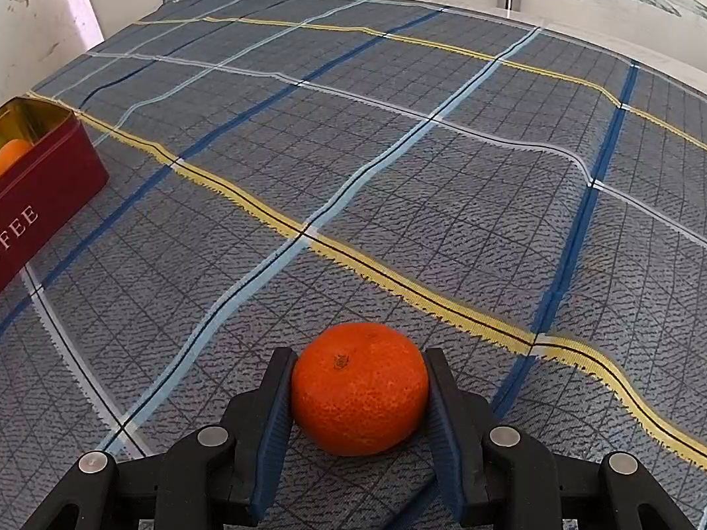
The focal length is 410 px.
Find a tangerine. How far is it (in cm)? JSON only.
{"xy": [359, 382], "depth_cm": 9.7}
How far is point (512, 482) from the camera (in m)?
0.06
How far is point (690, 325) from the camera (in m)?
0.12
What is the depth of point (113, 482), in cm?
6.2
